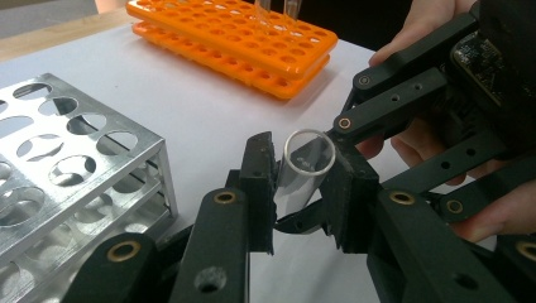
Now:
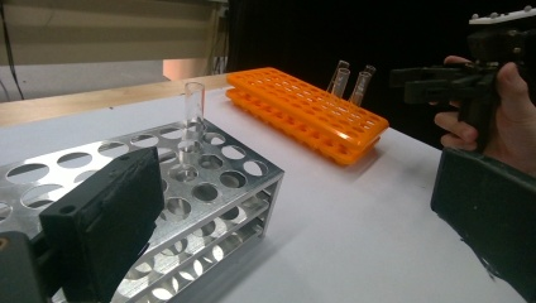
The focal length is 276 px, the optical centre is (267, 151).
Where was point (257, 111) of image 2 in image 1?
[174, 48]
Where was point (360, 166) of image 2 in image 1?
[307, 96]
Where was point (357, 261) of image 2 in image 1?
hidden
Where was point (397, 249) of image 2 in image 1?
hidden
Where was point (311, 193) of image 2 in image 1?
[243, 144]
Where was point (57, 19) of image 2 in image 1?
out of view
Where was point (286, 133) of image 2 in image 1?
[214, 70]
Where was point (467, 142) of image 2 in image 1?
hidden
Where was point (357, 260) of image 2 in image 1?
hidden
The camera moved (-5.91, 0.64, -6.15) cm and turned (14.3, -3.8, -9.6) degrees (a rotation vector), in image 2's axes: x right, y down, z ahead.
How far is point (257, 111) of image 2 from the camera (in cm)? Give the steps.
In image 1: (174, 48)
Lens distortion: small
With the camera's turn undone = (174, 48) rotated by (-14.3, 3.8, 9.6) degrees = (210, 111)
Shift in x = 210 - 257 = -47 px
Pixels from centre = 210 - 267 = -57 px
Depth = (focal length * move right - pixels from centre * move ahead) / shift = (276 * (-5.91) - (-57) * (-6.15)) / (-47) = (-1631.16 - 350.55) / (-47) = -1981.71 / (-47) = 42.2 cm
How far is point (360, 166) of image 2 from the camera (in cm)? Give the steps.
In image 1: (307, 96)
Lens distortion: small
With the camera's turn undone = (307, 96) rotated by (-14.3, 3.8, 9.6) degrees = (328, 174)
Shift in x = 328 - 360 = -32 px
Pixels from centre = 328 - 267 = 61 px
Depth = (focal length * move right - pixels from centre * move ahead) / shift = (276 * (-5.91) - 61 * (-6.15)) / (-32) = (-1631.16 - (-375.15)) / (-32) = -1256.01 / (-32) = 39.3 cm
